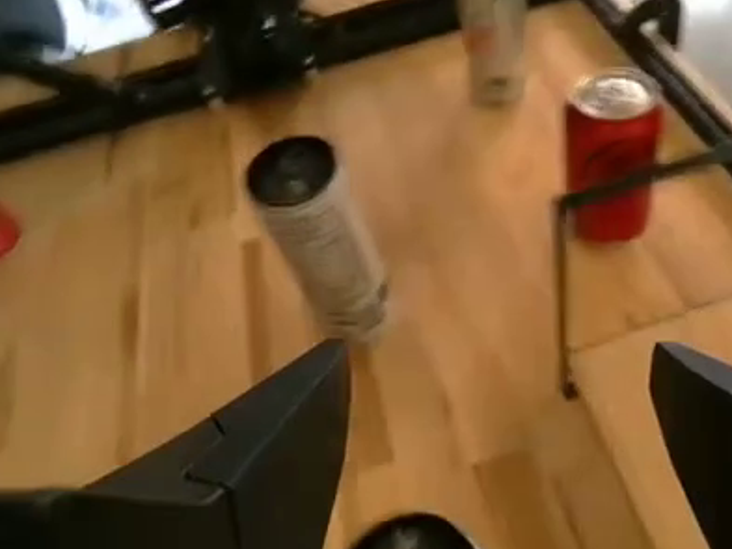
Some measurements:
Query: If I'm looking through this camera, how far away is the spot at pixel column 410, row 415 in inches? Just the number.
Result: 16.1
Query: If I'm looking through this camera, how far away is the spot at pixel column 32, row 10 in inches? Just the number.
Result: 62.1
Query: If I'm looking through this camera, how far away is the spot at pixel column 317, row 440 in inches? Just the number.
Result: 3.4
Query: If I'm looking through this camera, how far away is the spot at pixel column 459, row 363 in inches? Just the number.
Result: 16.6
Query: If I'm looking through this camera, how far away is the spot at pixel column 509, row 468 in inches? Just the number.
Result: 14.5
Query: If I'm looking through this camera, how far away is the spot at pixel column 606, row 136 in inches? Just the number.
Result: 14.3
Query: depth from camera for the spot at pixel column 572, row 304
In inches, please. Just the number.
Result: 16.8
